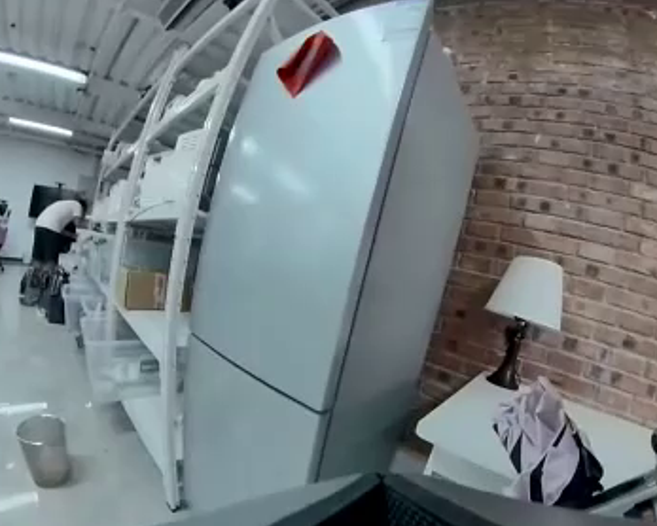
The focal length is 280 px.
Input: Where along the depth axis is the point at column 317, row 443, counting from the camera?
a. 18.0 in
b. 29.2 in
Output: a.
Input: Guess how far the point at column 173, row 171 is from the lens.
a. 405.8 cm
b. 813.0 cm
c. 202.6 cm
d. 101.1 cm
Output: d.
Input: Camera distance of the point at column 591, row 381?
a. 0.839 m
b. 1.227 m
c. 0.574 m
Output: c.
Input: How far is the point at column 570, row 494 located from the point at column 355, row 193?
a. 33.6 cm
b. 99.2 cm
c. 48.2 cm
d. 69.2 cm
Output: c.
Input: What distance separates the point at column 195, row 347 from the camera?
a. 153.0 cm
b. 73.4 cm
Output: b.
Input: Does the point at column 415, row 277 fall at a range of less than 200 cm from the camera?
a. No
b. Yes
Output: b.
